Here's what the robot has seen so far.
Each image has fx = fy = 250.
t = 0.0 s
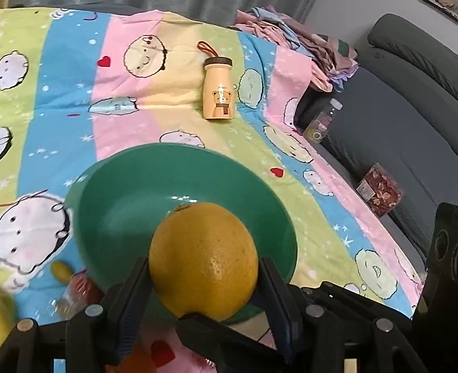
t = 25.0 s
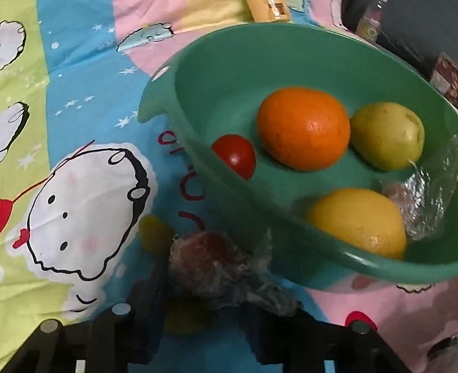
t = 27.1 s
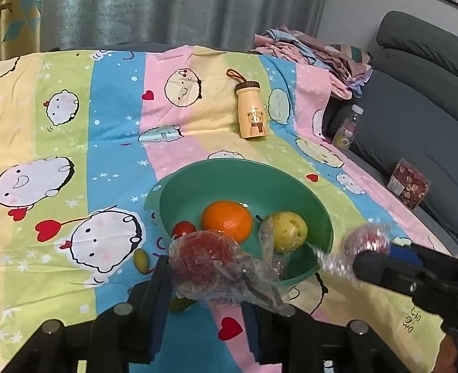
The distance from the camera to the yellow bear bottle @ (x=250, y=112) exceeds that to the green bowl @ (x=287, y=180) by 8.8 inches.
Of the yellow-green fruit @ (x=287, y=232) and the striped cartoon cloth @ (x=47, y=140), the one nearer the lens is the yellow-green fruit.
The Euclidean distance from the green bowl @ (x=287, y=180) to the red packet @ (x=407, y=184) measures 19.4 inches.
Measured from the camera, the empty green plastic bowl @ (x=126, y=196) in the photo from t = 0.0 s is 10.3 inches away.
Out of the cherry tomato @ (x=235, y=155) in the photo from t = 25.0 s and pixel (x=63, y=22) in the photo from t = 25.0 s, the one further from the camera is pixel (x=63, y=22) in the photo from t = 25.0 s.
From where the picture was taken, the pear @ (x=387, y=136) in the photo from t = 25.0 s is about 5.8 inches away.
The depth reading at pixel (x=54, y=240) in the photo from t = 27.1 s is 10.1 inches.
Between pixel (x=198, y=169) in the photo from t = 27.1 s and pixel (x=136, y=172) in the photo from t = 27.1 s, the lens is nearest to pixel (x=198, y=169) in the photo from t = 27.1 s.
